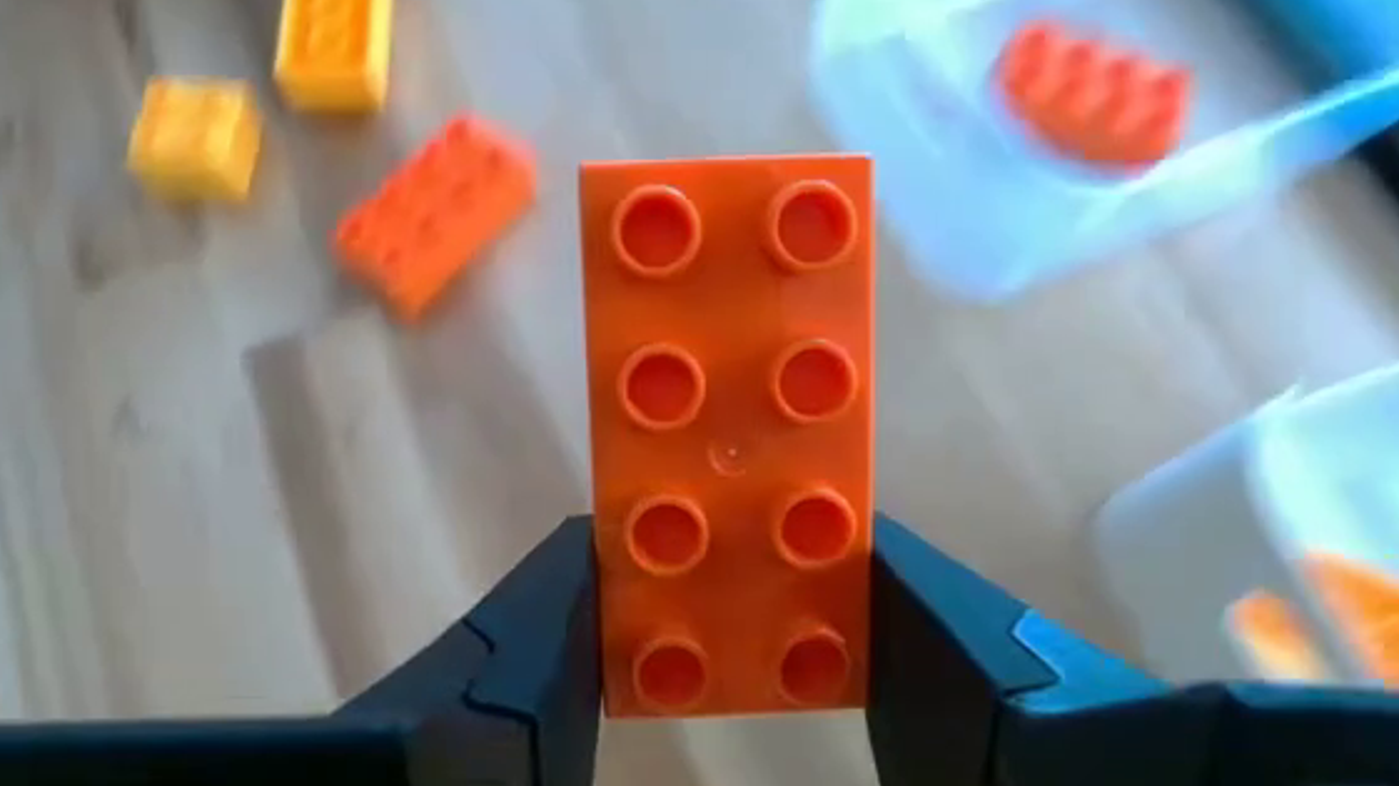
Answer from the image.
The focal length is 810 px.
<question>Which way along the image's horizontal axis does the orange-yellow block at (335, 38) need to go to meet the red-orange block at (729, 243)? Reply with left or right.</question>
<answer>Right</answer>
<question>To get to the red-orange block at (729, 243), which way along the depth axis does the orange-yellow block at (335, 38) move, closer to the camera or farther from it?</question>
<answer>Closer</answer>
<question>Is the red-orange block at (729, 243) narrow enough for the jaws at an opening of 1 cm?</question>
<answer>No</answer>
